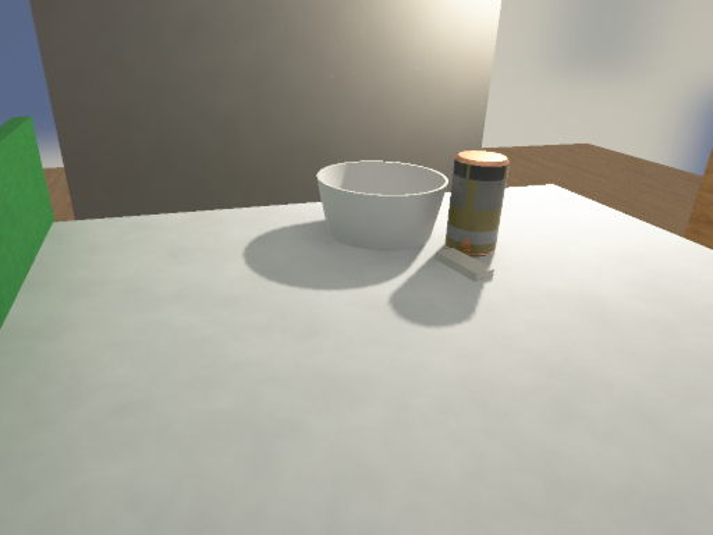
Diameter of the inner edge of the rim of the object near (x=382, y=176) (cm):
17 centimeters
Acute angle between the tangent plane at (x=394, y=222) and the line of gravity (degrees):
12°
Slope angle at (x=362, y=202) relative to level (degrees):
80°
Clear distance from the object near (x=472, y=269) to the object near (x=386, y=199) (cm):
4 centimeters
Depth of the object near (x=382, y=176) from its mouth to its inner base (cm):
8 centimeters
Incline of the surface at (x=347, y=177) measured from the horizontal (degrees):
79°
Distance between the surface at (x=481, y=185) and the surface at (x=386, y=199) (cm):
11 centimeters
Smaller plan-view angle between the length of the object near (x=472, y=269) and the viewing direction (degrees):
33°
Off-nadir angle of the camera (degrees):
65°
